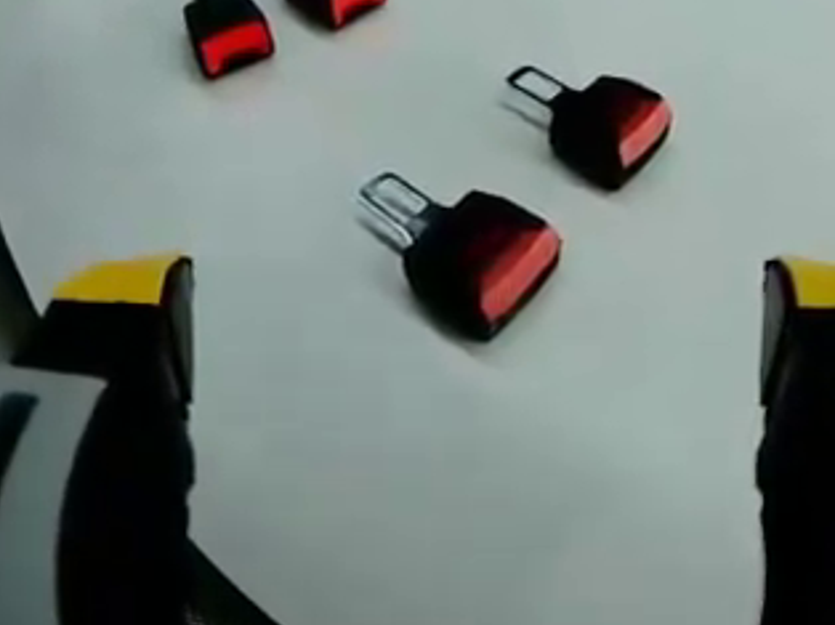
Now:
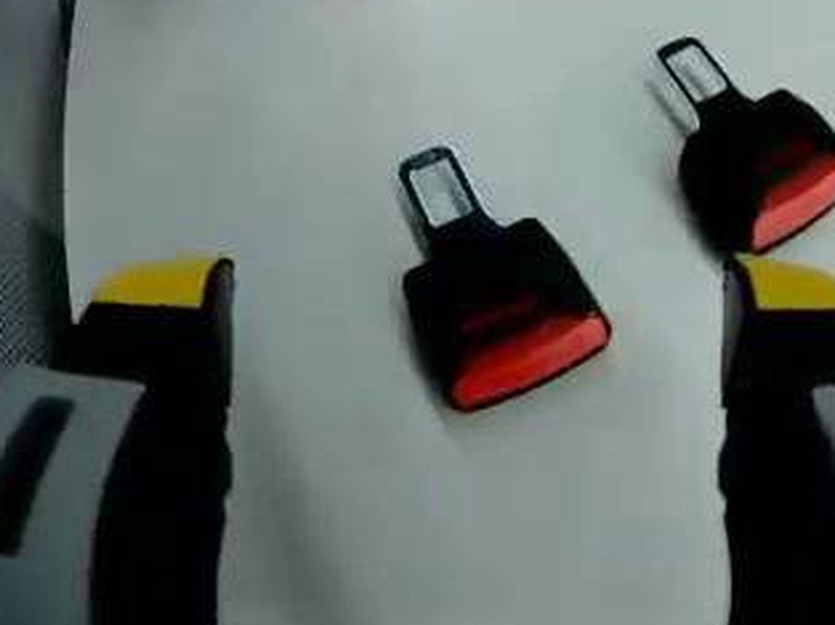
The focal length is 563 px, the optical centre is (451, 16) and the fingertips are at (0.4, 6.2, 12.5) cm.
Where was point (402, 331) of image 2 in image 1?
[406, 304]
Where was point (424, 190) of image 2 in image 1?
[386, 201]
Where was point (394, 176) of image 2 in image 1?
[354, 202]
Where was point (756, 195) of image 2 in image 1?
[614, 129]
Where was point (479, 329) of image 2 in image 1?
[476, 258]
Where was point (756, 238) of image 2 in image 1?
[623, 159]
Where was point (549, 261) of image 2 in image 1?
[499, 205]
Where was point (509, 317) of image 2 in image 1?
[492, 245]
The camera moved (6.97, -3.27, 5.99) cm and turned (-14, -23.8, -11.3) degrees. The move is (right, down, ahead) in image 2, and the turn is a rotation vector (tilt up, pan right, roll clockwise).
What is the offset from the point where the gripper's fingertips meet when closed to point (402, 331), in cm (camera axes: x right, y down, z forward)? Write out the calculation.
In image 1: (406, 304)
Lens distortion: large, but it has little effect on this depth
With the camera's turn undone = (406, 304) rotated by (14, 23.8, 11.3) degrees = (599, 162)
Shift in x = 599 - 402 = 197 px
Pixels from centre = 599 - 451 = 148 px
Depth = (focal length * move right - pixels from centre * move ahead) / shift = (563 * 6.97 - 148 * 5.99) / 197 = (3924.11 - 886.52) / 197 = 3037.59 / 197 = 15.4 cm
Right of the camera: about -1.5 cm
Down from the camera: about 9.7 cm
Offset = (right, down, depth) - fingertips = (-1.5, 9.7, 15.4) - (0.4, 6.2, 12.5) = (-1.9, 3.5, 2.9) cm
If I closed now, would that point be between the fingertips? no
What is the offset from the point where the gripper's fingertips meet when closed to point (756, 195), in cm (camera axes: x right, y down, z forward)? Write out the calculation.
In image 1: (614, 129)
Lens distortion: too large to triangulate
Estimated depth: about 14.2 cm
Right of the camera: about 9.0 cm
Down from the camera: about 5.3 cm
Offset = (right, down, depth) - fingertips = (9.0, 5.3, 14.2) - (0.4, 6.2, 12.5) = (8.6, -0.9, 1.7) cm
If I closed now, would that point be between the fingertips? no
